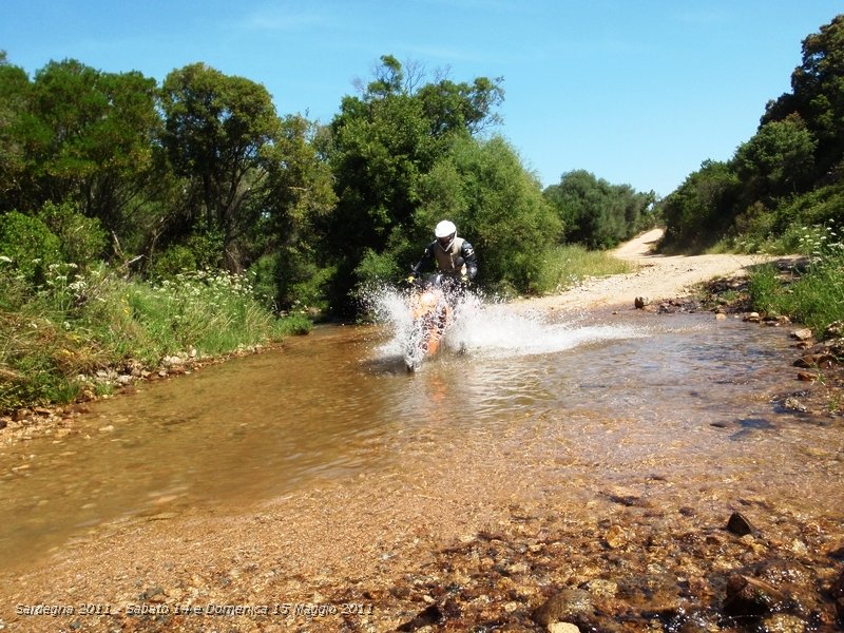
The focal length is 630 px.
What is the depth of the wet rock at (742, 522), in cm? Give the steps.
Edge pixels: (725, 527), (754, 527)
Physical size ≈ 14.0 cm
Size in pixels = 754 - 725 = 29 px
Distance from the camera = focal length * physical size / size in pixels = 630 * 14.0 / 29 = 304.1 cm
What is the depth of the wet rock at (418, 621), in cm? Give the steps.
Edge pixels: (397, 632), (437, 605)
Physical size ≈ 19.8 cm
Size in pixels = sqrt((437 - 397)^2 + (632 - 605)^2) = 48 px
Distance from the camera = focal length * physical size / size in pixels = 630 * 19.8 / 48 = 259.9 cm
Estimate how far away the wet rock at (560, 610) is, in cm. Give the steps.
Edge pixels: (534, 611), (594, 609)
Physical size ≈ 23.3 cm
Size in pixels = sqrt((594 - 534)^2 + (611 - 609)^2) = 60 px
Distance from the camera = focal length * physical size / size in pixels = 630 * 23.3 / 60 = 244.7 cm
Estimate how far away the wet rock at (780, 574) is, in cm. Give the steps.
Edge pixels: (755, 574), (810, 574)
Physical size ≈ 22.4 cm
Size in pixels = 810 - 755 = 55 px
Distance from the camera = focal length * physical size / size in pixels = 630 * 22.4 / 55 = 256.6 cm
